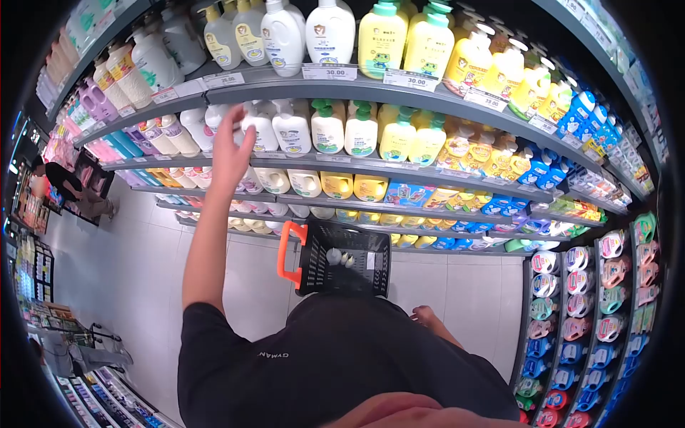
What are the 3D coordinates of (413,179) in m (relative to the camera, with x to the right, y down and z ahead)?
(0.252, -0.111, 0.722)

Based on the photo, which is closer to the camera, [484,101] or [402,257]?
[484,101]

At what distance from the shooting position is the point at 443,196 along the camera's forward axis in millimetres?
789

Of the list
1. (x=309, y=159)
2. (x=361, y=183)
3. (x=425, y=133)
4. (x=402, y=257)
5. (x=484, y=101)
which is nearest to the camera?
(x=484, y=101)

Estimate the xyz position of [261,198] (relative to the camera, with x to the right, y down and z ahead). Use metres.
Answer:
(-0.367, -0.064, 0.984)

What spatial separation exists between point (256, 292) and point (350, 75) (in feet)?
4.98

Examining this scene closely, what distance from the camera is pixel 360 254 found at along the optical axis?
1.57 meters

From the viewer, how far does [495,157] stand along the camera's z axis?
52.9cm

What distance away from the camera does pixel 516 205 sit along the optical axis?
2.664ft

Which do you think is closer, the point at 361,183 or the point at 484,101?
the point at 484,101

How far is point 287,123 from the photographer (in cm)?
51.2

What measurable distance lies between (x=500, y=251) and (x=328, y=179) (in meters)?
1.76

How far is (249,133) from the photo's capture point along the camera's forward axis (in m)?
0.34

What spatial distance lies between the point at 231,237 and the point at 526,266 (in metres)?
2.77

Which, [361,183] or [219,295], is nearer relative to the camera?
[219,295]

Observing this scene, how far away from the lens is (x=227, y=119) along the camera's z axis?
322 mm

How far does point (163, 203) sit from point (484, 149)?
205.3cm

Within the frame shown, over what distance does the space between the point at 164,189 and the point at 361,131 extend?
1.25m

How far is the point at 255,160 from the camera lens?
639 mm

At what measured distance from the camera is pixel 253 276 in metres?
1.57

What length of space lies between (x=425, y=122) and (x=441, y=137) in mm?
65

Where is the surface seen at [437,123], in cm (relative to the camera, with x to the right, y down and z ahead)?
(24.1, -21.7, 47.1)

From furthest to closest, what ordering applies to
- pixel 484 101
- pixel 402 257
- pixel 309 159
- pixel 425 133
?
pixel 402 257 → pixel 309 159 → pixel 425 133 → pixel 484 101
